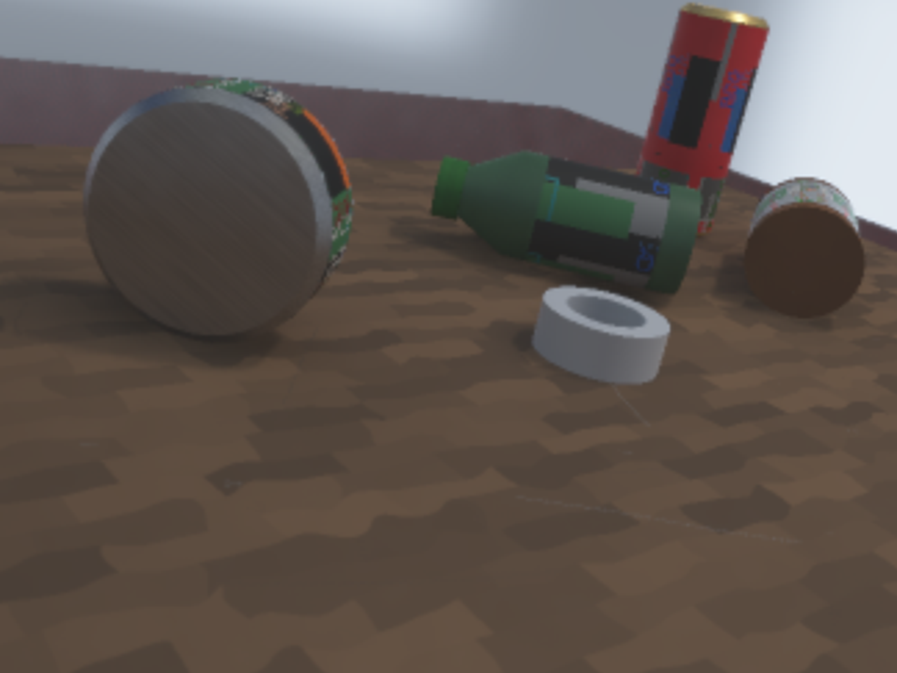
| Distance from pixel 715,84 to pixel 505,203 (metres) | 0.187 |
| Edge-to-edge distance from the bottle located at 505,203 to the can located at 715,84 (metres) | 0.095 |
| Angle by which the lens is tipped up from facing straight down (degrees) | 69 |
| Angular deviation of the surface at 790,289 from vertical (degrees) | 0 |
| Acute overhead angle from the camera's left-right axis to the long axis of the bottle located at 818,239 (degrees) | 72 |
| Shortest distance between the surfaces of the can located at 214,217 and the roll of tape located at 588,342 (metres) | 0.087 |
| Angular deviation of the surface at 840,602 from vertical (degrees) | 90 |
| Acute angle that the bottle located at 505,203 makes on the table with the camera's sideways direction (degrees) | 7 |
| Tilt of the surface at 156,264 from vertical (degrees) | 0 |
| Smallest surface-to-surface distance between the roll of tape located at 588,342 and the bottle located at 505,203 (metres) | 0.062 |
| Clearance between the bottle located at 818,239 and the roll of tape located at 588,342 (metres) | 0.120 |
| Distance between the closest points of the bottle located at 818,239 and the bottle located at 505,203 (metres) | 0.031 |
